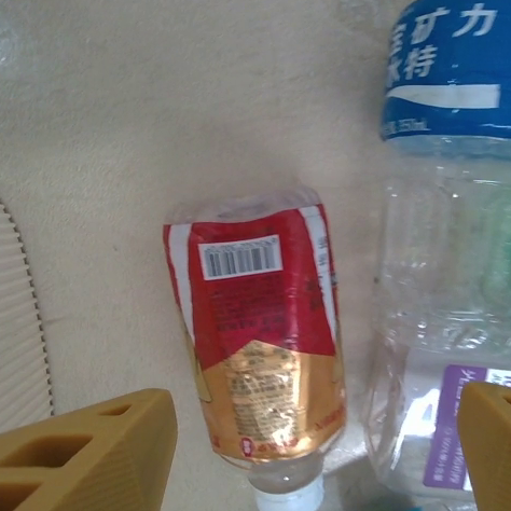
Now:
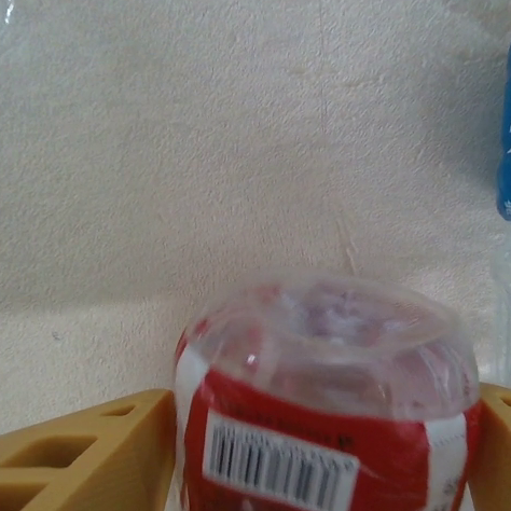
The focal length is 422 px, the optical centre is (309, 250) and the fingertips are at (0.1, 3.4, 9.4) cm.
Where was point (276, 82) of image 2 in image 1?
[247, 81]
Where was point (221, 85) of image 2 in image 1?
[213, 84]
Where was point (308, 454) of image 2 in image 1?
[254, 244]
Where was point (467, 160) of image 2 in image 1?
[371, 121]
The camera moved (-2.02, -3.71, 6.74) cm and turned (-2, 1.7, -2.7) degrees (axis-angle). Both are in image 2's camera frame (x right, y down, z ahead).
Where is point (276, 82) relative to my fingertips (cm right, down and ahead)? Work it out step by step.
In image 1: (247, 81)
Lens distortion: small
Without the rotation = (247, 81) rotated by (2, -1.7, 2.7) degrees = (242, 60)
Disparity in x = 242 − 276 = -34 px
Pixels from centre = 242 − 309 = -67 px
Depth = (focal length × move right − pixels from centre × move ahead) / disparity = (422 × (-2.02) − (-67) × 6.74) / (-34) = (-852.44 − (-451.58)) / (-34) = -400.86 / (-34) = 11.8 cm
Right of the camera = (x − centre x) × depth / focal length = (276 − 309) × 11.8 / 422 = -0.9 cm
Down from the camera = (y − centre y) × depth / focal length = (82 − 250) × 11.8 / 422 = -4.7 cm
Offset = (right, down, depth) − fingertips = (-0.9, -4.7, 11.8) − (0.1, 3.4, 9.4) = (-1.0, -8.1, 2.4) cm
Between the fingers? no
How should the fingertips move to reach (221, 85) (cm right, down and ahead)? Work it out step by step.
In image 1: (213, 84)
Lens distortion: small, but the shift is too small to rely on once the turn is undone
Depth ≈ 11.3 cm
Right of the camera = (x − centre x) × depth / focal length = (221 − 309) × 11.3 / 422 = -2.4 cm
Down from the camera = (y − centre y) × depth / focal length = (85 − 250) × 11.3 / 422 = -4.4 cm
Offset = (right, down, depth) − fingertips = (-2.4, -4.4, 11.3) − (0.1, 3.4, 9.4) = (-2.5, -7.8, 1.9) cm
Between the fingers? no
